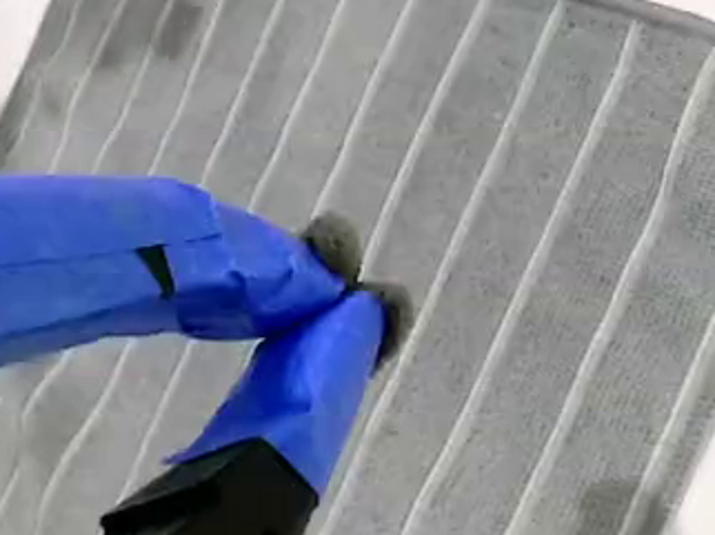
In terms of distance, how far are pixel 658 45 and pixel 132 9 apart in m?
0.186

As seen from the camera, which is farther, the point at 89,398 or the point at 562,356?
the point at 89,398

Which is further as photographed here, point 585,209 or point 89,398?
point 89,398

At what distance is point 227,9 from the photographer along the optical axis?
0.313 m

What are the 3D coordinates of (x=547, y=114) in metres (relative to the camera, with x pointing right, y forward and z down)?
(0.048, 0.248, -0.039)

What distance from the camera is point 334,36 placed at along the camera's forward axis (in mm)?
287

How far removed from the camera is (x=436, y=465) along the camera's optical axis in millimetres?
257

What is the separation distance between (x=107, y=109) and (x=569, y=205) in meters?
0.171

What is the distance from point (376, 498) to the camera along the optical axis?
26.5cm

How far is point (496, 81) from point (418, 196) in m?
0.037

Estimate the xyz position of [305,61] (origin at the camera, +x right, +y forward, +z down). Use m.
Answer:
(-0.015, 0.292, -0.060)

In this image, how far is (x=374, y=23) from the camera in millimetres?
280

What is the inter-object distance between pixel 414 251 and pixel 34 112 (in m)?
0.171

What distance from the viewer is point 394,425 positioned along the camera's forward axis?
265mm

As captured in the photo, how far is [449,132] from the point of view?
262mm

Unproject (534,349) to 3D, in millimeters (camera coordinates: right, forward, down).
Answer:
(43, 245, 20)

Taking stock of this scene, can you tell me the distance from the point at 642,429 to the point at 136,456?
0.509 ft

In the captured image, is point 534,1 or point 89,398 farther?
point 89,398

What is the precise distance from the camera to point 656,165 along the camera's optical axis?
231 millimetres

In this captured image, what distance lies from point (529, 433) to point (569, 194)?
5.9cm

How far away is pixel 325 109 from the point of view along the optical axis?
0.286 m
